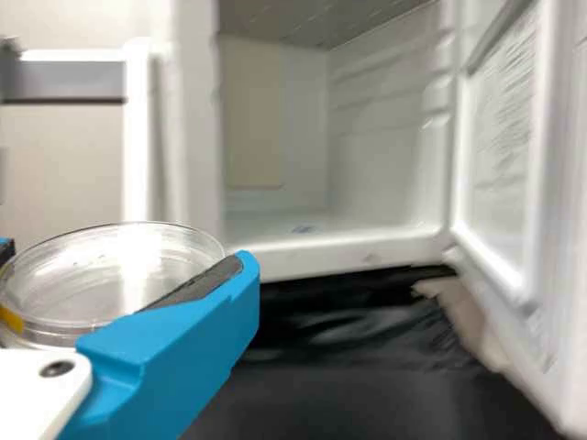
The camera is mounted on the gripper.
Operator: depth check: point (279, 197) vs the white incubator @ (344, 255), which is farther
Return JSON.
Robot: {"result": "point (279, 197)"}
Operator: How far does the white incubator @ (344, 255) sit from point (296, 49), in cm? Return JSON.
Robot: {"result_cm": 41.4}
Operator: I need the depth offset of point (309, 56) relative to point (315, 328), please. In cm, please. Return JSON.
Robot: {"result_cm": 25.9}
